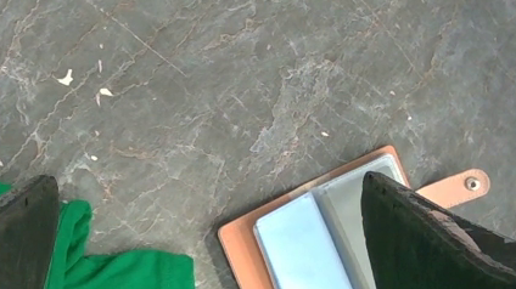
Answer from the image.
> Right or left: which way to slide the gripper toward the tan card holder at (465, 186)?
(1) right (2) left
1
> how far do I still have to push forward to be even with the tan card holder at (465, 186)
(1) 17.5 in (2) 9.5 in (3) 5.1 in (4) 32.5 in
3
